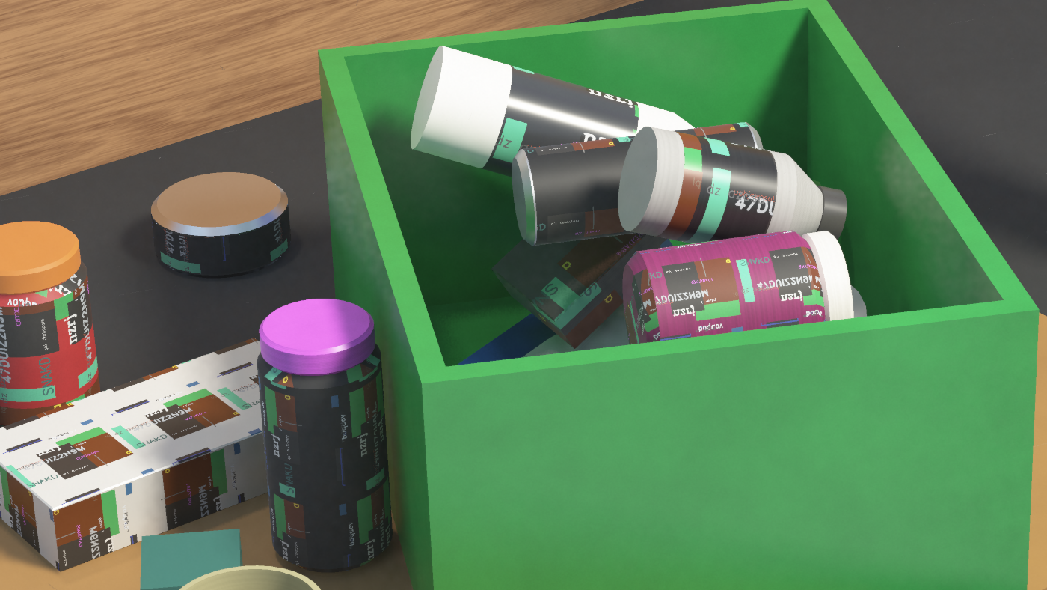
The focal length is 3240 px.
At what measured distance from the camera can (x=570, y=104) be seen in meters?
1.800

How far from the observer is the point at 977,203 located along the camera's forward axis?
2.044 meters

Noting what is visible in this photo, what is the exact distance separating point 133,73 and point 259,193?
6.62 inches

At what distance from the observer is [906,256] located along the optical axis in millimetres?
1737

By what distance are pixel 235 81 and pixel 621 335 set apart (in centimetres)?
46.0

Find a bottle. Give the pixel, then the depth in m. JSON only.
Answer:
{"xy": [719, 191], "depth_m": 1.684}

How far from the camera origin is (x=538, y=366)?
1.525m

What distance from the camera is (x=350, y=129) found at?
1.765 m

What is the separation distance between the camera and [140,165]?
2.138 metres

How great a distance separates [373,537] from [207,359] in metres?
0.188

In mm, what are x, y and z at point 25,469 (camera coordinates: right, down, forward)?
(-264, 92, 1715)

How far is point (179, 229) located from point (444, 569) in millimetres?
483

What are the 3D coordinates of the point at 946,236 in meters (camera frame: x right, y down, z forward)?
(0.216, -0.030, 1.654)

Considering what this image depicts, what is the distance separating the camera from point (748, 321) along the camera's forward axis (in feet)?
5.399

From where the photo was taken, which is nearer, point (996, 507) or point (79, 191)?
point (996, 507)

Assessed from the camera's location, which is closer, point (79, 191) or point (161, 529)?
point (161, 529)

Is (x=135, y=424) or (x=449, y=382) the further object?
(x=135, y=424)

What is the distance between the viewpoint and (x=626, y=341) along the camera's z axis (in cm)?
182.3
